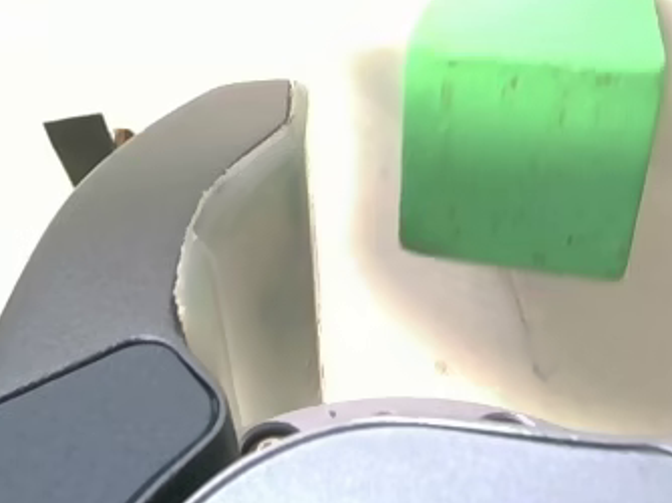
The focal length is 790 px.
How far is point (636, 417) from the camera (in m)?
0.197
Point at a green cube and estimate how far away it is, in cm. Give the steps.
Location: (532, 81)
Edge pixels: (403, 115), (652, 136)
Size in the image = √((652 − 403)² + (136 − 115)²) = 250 px
True size ≈ 3.8 cm
Depth = focal length × true size ÷ size in the image = 790 × 3.8 ÷ 250 = 12.0 cm
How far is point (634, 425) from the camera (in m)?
0.199
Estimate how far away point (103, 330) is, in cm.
7.5
